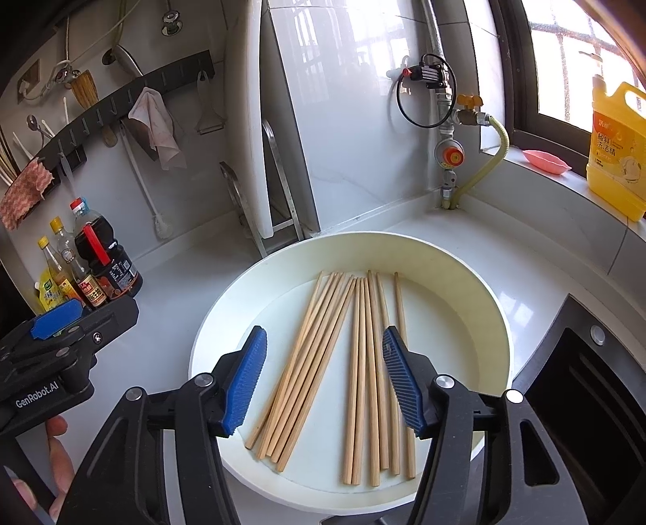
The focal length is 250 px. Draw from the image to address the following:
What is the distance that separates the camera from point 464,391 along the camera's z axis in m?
0.066

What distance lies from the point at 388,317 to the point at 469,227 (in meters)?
0.284

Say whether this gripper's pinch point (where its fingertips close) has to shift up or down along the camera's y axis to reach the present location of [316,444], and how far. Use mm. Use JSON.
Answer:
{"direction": "down", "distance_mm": 109}

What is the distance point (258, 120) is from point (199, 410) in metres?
0.309

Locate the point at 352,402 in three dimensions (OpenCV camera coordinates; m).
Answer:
(0.025, 0.112, 0.198)

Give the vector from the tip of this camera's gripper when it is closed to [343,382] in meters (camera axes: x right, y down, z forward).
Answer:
(0.017, 0.065, 0.091)

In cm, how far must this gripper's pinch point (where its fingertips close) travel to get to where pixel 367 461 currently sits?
12.3

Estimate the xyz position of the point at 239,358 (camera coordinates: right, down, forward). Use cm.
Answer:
(-3.3, 3.2, 8.8)

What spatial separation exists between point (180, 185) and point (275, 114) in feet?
0.982

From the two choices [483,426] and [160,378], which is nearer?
[483,426]

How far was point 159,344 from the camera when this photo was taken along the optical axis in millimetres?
326

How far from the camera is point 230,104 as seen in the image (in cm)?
32.9

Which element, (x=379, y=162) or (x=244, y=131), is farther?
(x=379, y=162)

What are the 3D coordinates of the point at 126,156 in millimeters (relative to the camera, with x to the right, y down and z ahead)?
(-429, -259, 365)

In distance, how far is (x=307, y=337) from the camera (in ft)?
0.869

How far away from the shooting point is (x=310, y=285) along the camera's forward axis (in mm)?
330

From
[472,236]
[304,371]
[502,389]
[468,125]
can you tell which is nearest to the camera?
[502,389]

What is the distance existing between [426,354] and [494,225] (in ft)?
1.099

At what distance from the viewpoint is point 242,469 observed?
12.9 cm

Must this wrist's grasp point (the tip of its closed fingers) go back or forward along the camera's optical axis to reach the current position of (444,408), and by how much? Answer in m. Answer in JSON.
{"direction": "back", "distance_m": 0.066}

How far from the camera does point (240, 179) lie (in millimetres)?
330

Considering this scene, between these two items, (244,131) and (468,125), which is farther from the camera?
(468,125)

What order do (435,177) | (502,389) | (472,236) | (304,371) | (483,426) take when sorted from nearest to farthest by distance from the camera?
(483,426)
(502,389)
(304,371)
(472,236)
(435,177)

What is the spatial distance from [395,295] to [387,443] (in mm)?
173

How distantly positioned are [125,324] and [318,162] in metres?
0.315

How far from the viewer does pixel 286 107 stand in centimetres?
27.8

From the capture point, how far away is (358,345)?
24.4cm
